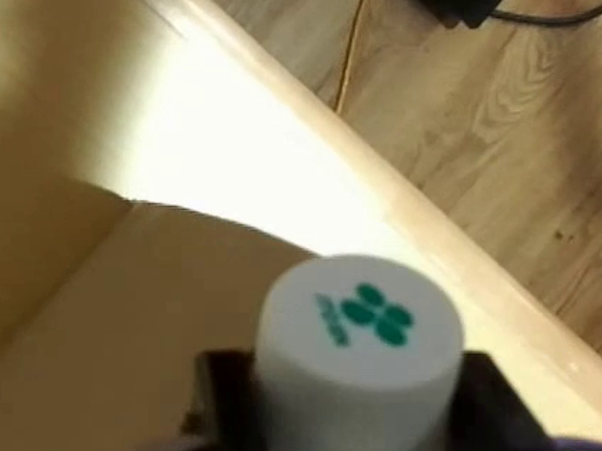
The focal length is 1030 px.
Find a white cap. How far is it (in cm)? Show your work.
Location: (357, 347)
Edges: (255, 359), (452, 396)
Span in pixels = sqrt((452 - 255)^2 + (396 - 359)^2) = 200 px
Real span ≈ 2.8 cm
Distance = focal length * real span / span in pixels = 1030 * 2.8 / 200 = 14.4 cm
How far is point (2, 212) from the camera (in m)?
0.514
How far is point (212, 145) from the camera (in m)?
0.520
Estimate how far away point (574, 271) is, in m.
1.377
